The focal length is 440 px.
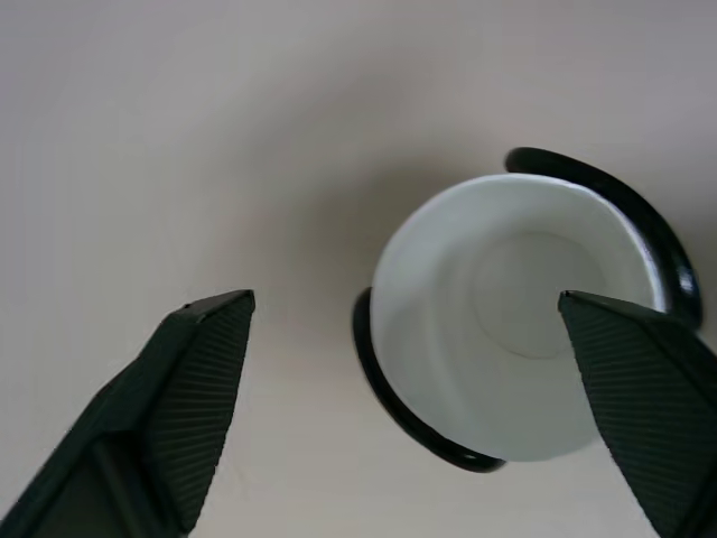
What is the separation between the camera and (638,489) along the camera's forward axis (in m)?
0.075

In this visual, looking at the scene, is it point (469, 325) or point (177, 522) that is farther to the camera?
point (469, 325)

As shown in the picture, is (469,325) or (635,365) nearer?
(635,365)

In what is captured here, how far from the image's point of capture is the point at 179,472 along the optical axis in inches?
2.57

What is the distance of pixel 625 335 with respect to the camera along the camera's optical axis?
7.8 cm

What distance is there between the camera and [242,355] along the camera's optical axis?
0.095m

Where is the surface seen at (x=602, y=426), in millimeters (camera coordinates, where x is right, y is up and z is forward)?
(48, -31, 86)

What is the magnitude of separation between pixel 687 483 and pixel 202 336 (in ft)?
0.257

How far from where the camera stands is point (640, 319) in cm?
7.5

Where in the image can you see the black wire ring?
(629, 202)

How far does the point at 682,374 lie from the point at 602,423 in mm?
27

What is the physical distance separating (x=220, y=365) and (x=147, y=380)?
0.018 meters

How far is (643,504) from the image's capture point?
74 millimetres

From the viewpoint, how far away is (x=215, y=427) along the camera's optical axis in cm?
7.7

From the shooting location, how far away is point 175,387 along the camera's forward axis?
0.064 meters

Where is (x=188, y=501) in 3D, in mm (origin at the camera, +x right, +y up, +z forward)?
(-27, -36, 68)

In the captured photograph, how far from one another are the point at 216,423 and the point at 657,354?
0.075 m
